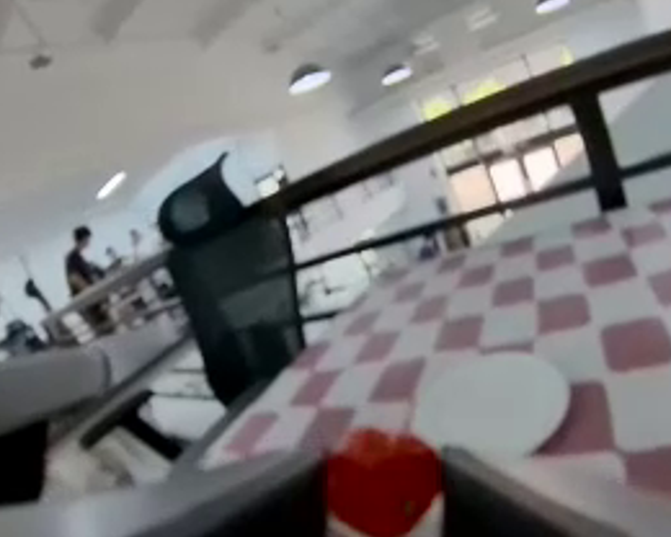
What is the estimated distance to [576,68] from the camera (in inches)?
22.40

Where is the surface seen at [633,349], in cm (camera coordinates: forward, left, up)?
(30.4, -28.2, -7.9)

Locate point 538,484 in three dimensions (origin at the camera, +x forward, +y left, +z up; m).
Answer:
(0.075, -0.045, -0.050)

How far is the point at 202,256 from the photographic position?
102.6 cm

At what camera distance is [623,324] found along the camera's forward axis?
0.34m

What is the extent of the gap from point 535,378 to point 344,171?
27.39 inches

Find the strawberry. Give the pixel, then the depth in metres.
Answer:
[385, 481], 0.101 metres

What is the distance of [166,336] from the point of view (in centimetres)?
128.4

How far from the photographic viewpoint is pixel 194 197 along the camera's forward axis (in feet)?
3.24

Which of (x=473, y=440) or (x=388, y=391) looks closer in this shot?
(x=473, y=440)

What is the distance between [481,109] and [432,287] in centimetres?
36.7

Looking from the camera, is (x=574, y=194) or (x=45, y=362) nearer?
(x=45, y=362)

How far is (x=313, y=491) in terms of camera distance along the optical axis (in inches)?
3.93

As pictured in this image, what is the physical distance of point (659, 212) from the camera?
503 millimetres

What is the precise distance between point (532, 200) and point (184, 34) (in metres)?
5.67

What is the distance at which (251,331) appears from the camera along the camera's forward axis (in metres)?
0.96

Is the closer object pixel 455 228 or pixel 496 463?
pixel 496 463

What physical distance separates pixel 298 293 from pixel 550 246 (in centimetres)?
52.6
